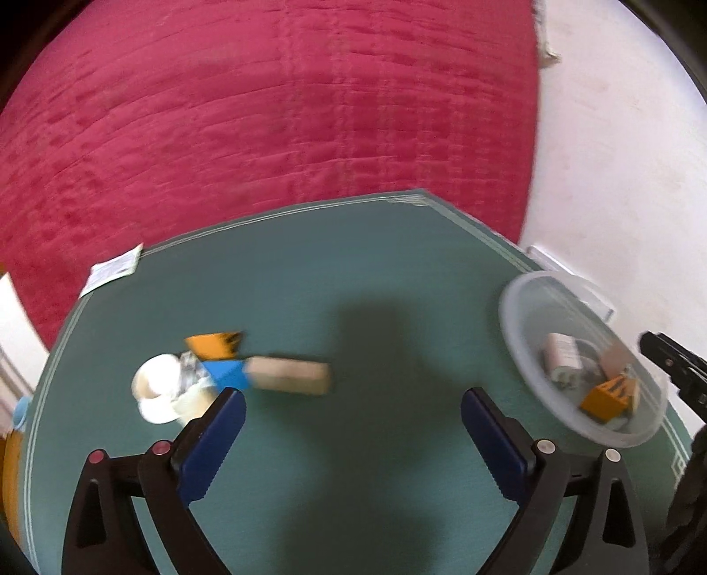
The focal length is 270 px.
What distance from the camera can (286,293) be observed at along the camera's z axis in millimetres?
298

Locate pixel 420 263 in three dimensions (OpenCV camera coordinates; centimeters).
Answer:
(8.2, -6.3, 33.7)

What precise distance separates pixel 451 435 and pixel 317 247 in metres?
0.296

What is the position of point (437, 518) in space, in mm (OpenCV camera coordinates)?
(50, 125, 127)

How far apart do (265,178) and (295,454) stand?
0.513 meters

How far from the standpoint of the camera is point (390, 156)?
551 mm

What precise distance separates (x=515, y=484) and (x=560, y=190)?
97.5 cm

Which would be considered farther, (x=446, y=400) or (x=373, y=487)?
(x=446, y=400)

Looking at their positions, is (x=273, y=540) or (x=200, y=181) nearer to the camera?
(x=273, y=540)

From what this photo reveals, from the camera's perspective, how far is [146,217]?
16.54 inches

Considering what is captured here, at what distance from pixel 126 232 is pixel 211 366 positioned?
493mm

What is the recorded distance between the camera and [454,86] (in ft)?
1.542

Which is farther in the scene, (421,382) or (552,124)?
(552,124)

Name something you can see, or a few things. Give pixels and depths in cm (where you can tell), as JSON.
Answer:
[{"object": "green tabletop", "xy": [376, 283], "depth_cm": 30.7}, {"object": "pale wooden block", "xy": [290, 376], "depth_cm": 18.4}, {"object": "small paper label", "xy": [113, 270]}, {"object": "clear plastic bowl", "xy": [522, 319]}, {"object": "blue block", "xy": [228, 374], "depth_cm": 18.3}]

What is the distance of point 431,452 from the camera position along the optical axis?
0.530 feet

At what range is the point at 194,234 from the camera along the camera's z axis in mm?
447

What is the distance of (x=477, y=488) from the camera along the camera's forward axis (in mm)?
138

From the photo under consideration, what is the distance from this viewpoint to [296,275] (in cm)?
32.3
